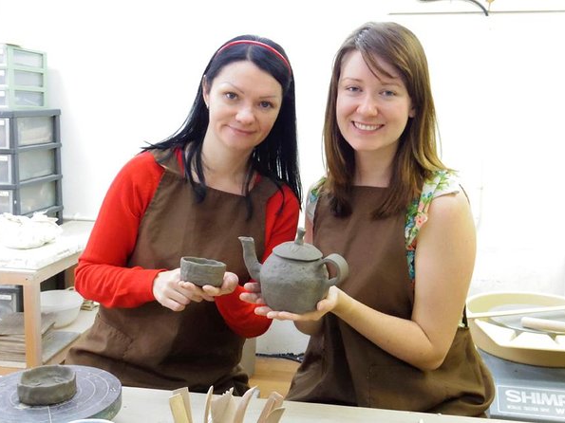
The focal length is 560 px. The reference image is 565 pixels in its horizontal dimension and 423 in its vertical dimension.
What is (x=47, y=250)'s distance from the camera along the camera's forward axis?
2.68 m

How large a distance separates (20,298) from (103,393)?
7.32 ft

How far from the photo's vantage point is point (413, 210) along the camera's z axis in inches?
58.2

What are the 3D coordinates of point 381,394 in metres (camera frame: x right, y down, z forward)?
(0.26, 0.48, 1.48)

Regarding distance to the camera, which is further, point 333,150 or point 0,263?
point 0,263

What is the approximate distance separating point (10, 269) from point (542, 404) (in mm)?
2182

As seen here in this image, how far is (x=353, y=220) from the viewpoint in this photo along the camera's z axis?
1.54 m

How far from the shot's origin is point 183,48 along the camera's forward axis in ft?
10.7

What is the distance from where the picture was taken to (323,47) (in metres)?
3.11

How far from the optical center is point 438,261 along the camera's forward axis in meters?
1.44

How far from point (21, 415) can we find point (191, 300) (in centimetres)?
48

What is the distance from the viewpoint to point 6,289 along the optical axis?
10.0ft

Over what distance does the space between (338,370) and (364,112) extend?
71 cm

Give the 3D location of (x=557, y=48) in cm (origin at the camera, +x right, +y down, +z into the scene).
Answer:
(142, -84, 288)

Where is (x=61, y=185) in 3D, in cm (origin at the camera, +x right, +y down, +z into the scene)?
(-137, -16, 351)

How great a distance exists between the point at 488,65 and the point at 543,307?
150 centimetres

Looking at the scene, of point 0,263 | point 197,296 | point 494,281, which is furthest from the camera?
point 494,281

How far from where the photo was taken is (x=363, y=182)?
1590 millimetres

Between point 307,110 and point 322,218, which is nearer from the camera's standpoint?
point 322,218

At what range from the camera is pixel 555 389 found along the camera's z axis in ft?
5.57

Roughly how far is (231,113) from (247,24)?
5.95 ft

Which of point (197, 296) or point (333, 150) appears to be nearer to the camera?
point (197, 296)

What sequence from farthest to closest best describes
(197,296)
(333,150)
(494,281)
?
(494,281), (333,150), (197,296)
